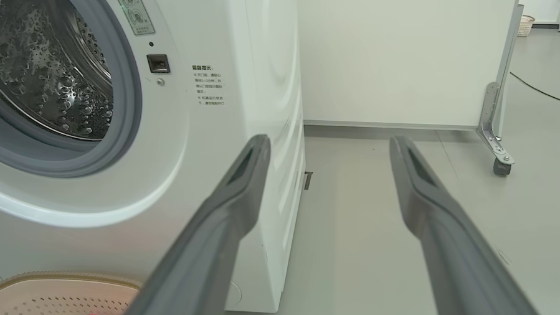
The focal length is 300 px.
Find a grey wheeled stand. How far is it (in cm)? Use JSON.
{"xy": [501, 168], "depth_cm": 87.3}
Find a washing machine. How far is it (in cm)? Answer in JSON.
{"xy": [111, 67], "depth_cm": 32.9}
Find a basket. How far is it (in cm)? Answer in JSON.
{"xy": [31, 307], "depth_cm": 45.6}
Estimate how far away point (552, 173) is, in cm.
89.6
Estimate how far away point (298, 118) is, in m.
0.711
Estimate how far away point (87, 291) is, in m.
0.453
